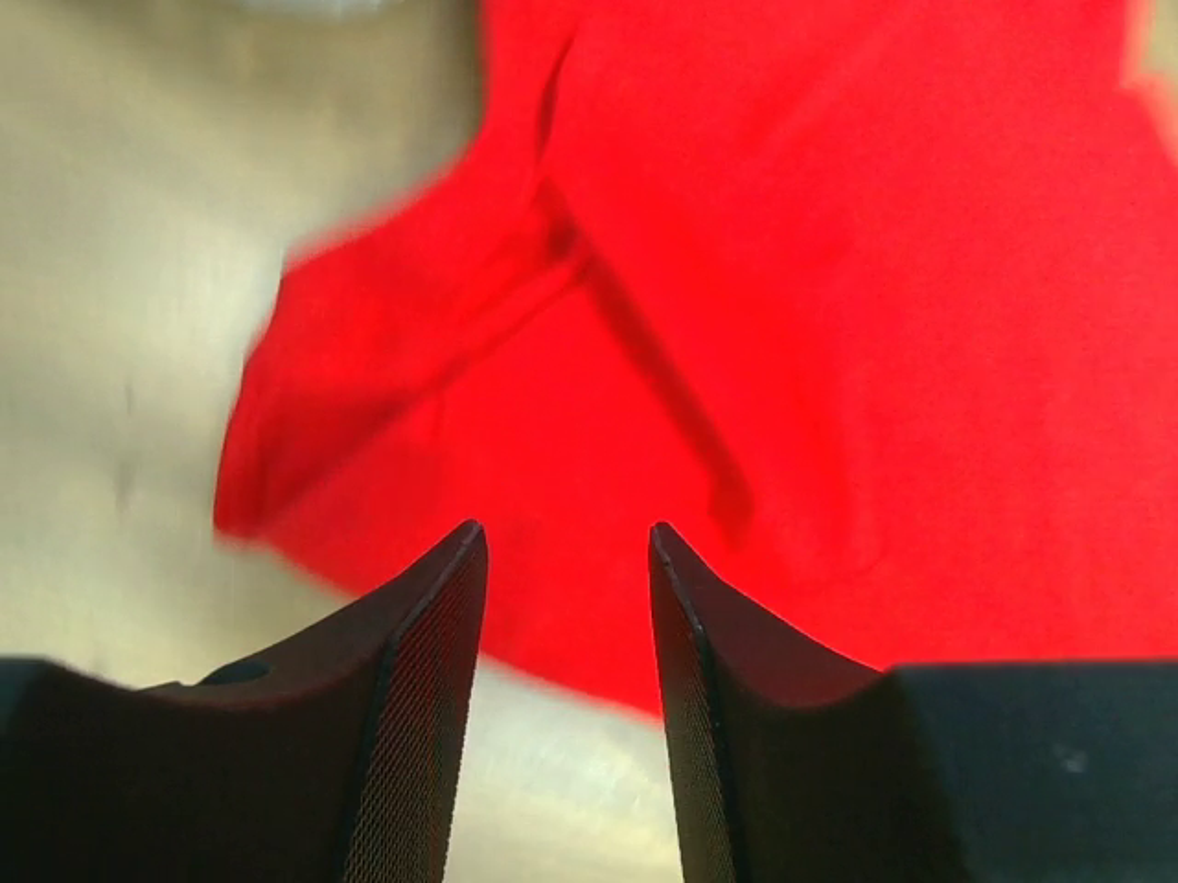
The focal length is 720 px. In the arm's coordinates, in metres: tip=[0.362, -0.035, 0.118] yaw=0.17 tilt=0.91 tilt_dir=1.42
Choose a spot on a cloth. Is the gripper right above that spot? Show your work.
Cloth: pixel (803, 284)
Where the gripper would land: (465, 499)
Error right in the picture ~ 0.135 m
Error up in the picture ~ 0.080 m
Picture right, in the arm's axes = (cos(yaw), sin(yaw)) = (cos(0.17), sin(0.17)) = (0.986, 0.169)
Picture up, in the arm's axes = (-sin(yaw), cos(yaw)) = (-0.169, 0.986)
Move = error right * picture right + error up * picture up = 0.135 * (0.986, 0.169) + 0.080 * (-0.169, 0.986) = (0.120, 0.102) m
New position = tip + move = (0.362, -0.035) + (0.120, 0.102) = (0.482, 0.067) m
Distance to move = sqrt(0.120**2 + 0.102**2) = 0.157 m
Lined up (within 0.02 m)? 0.157 >= 0.02, so no
